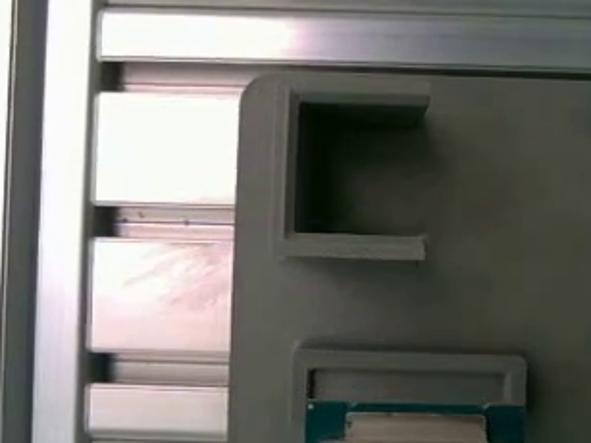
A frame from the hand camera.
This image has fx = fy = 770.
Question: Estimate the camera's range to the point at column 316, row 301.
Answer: approximately 20.1 cm

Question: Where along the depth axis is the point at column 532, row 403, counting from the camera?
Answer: approximately 19.2 cm

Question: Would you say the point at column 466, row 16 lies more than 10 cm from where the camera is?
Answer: yes

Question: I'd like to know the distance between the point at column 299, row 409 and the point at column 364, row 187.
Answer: approximately 5.9 cm

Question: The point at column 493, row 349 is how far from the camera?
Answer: approximately 19.7 cm

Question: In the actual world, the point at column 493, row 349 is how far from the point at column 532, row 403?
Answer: approximately 1.7 cm

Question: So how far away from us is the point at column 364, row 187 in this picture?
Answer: approximately 20.1 cm

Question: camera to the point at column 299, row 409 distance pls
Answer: approximately 19.0 cm

